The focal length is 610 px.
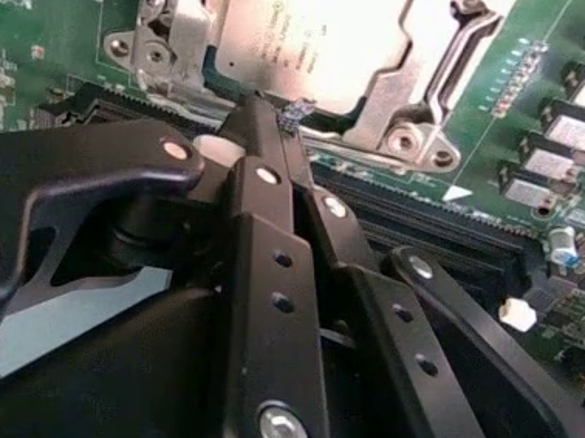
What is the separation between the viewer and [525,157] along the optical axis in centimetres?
16.1

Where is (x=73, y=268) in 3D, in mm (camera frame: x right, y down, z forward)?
(-37, 9, 102)

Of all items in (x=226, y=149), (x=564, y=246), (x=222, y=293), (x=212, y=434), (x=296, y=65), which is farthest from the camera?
(x=564, y=246)

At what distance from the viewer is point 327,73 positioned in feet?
0.498

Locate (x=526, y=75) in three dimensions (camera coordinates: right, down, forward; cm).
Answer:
(5.6, -3.5, 15.2)

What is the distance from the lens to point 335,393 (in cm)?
8.4

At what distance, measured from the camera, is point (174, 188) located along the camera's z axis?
0.343ft

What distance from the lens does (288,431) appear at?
0.213ft

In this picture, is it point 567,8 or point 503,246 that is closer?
point 567,8

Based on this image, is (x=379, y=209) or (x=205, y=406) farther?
(x=379, y=209)

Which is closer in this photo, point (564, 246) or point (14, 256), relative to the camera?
point (14, 256)

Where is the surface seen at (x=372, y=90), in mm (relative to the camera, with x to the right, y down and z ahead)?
(20, -32, 154)

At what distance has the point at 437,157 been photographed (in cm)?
17.2

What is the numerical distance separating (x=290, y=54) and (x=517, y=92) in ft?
0.185

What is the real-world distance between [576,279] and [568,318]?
18mm

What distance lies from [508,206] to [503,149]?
0.020 meters

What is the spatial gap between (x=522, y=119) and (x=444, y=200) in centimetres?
3.2

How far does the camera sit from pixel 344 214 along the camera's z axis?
12.8 centimetres

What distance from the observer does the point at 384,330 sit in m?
0.090

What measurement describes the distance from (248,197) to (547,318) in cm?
13.7

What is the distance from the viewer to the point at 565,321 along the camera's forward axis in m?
0.206

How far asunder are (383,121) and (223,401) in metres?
0.109

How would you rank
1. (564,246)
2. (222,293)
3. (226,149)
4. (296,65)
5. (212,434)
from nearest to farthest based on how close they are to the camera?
1. (212,434)
2. (222,293)
3. (226,149)
4. (296,65)
5. (564,246)
